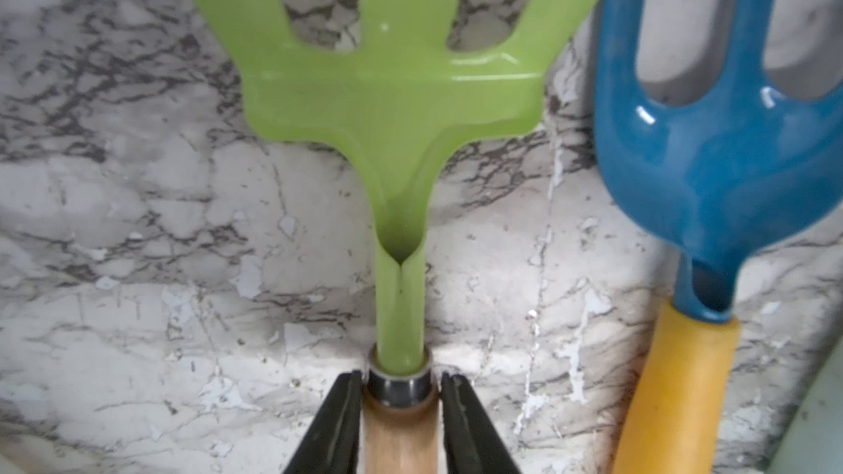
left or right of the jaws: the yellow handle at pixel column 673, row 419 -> right
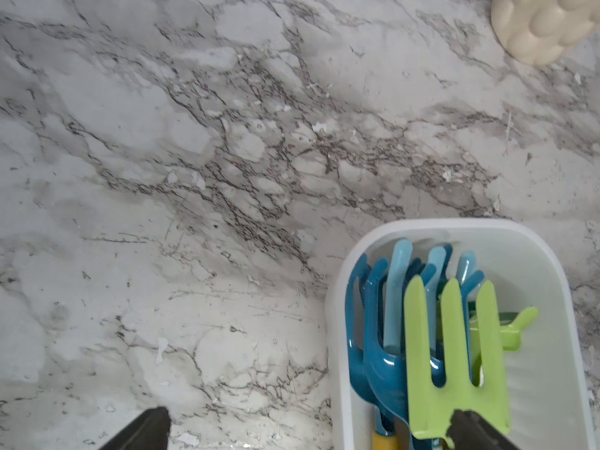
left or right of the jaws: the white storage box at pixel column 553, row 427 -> right
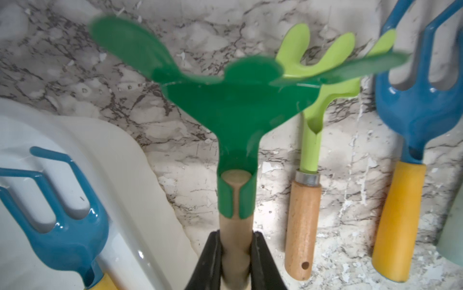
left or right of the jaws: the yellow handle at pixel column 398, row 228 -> right
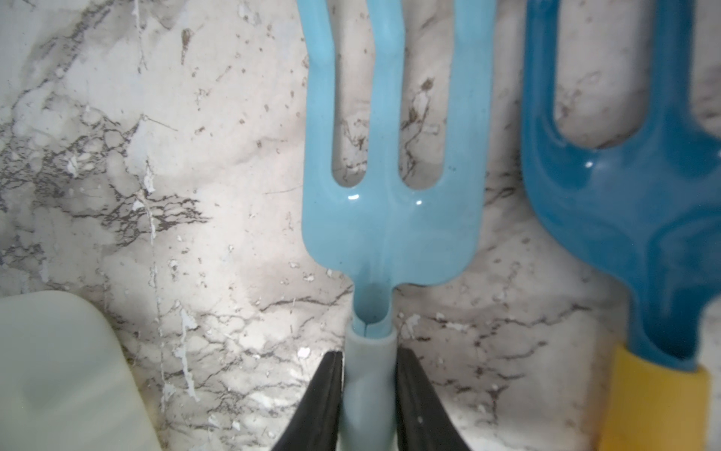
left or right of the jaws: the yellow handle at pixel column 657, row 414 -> right
